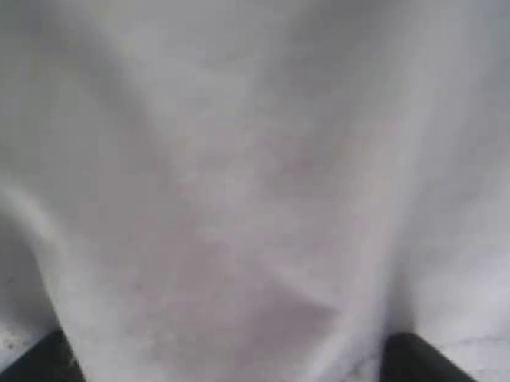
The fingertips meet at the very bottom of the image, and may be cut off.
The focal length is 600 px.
- Across and up/down, how far is the soft white cotton T-shirt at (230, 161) from where the TCP is pointing (millimetres)? Digits only. Count right and up as positive.
= 0, 40
- Depth estimate for the soft white cotton T-shirt, please. Measure in millimetres. Digits only.
= 118
